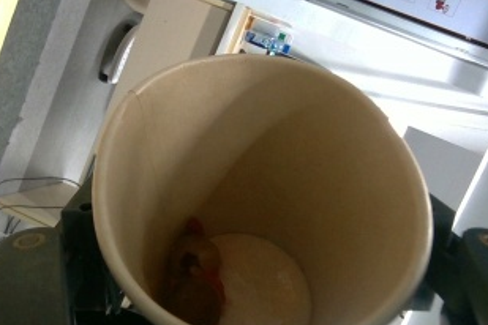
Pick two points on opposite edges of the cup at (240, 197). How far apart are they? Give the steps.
Physical size ≈ 6.9 cm
Endpoints: (92, 197), (428, 197)
Size in pixels = 428 − 92 = 336 px
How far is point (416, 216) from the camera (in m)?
0.071
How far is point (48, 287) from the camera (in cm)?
5.5
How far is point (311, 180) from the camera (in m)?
0.116
